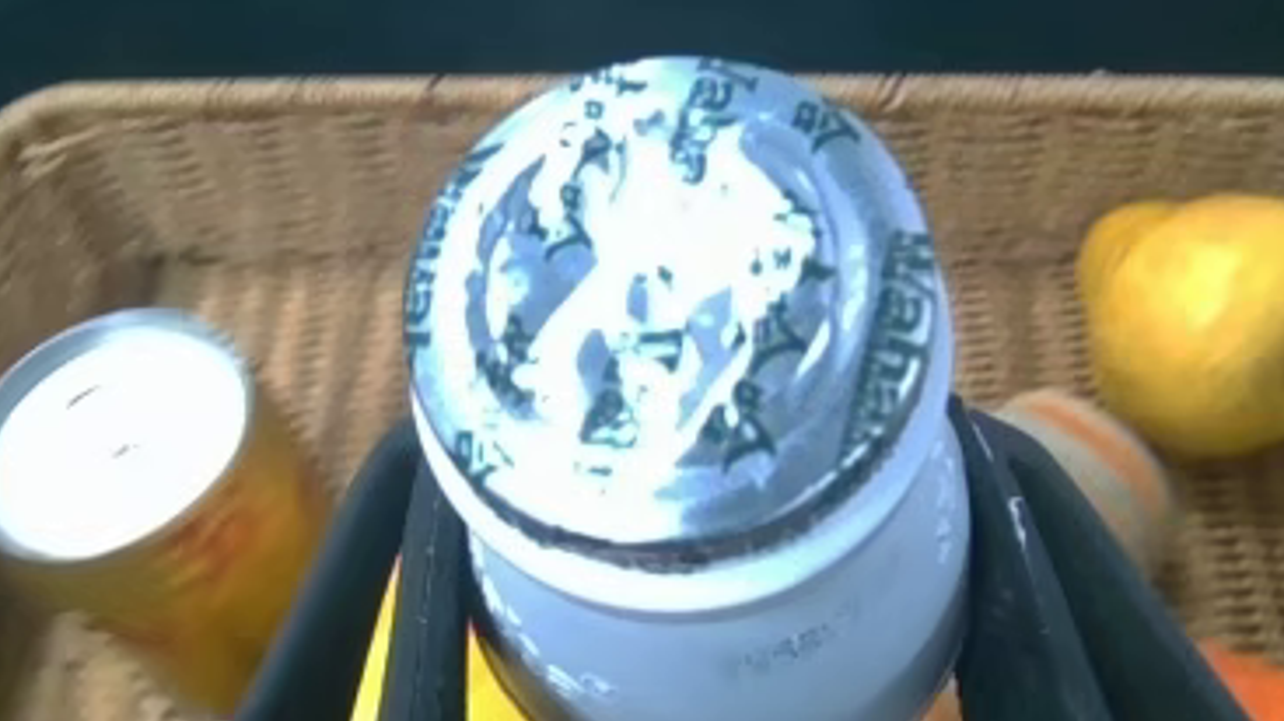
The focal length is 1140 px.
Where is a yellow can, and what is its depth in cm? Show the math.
Location: (141, 495)
Endpoints: (69, 608), (245, 364)
Size in the image = sqrt((245 - 69)**2 + (608 - 364)**2) = 301 px
Physical size ~ 6.1 cm
Depth = focal length * physical size / size in the image = 1140 * 6.1 / 301 = 23.1 cm
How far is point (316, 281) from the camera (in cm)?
38.0
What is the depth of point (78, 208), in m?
0.360
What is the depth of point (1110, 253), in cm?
31.9
